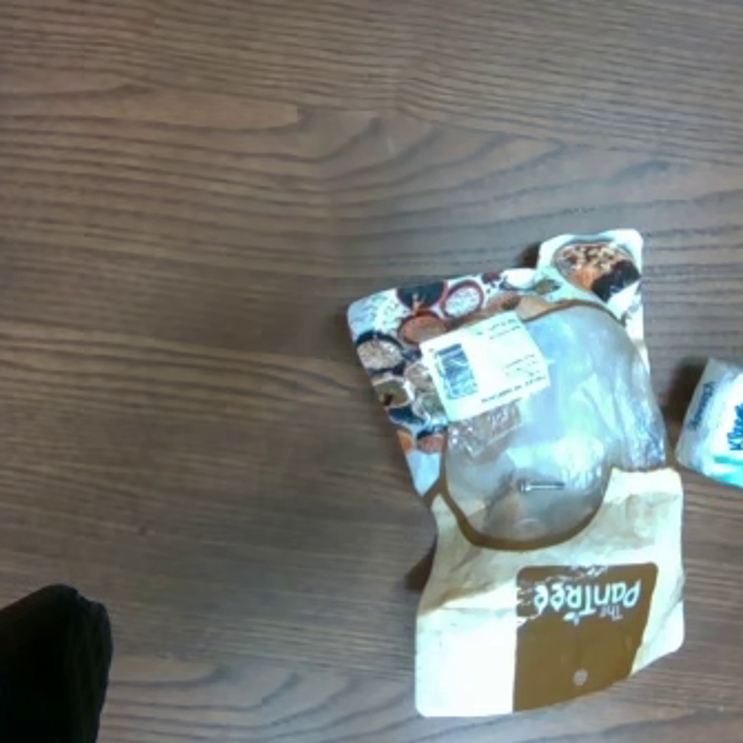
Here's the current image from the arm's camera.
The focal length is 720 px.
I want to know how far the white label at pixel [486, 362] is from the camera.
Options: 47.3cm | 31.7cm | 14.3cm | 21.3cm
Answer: 31.7cm
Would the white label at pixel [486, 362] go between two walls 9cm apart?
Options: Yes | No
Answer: Yes
